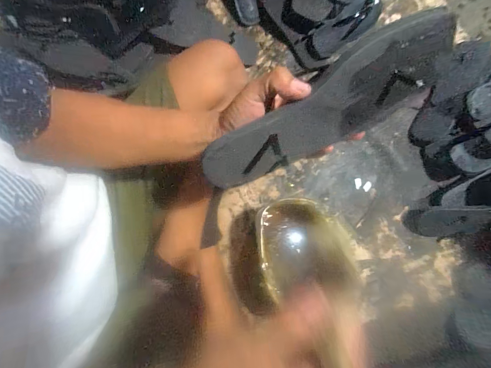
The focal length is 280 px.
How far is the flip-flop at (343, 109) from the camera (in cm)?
27.0
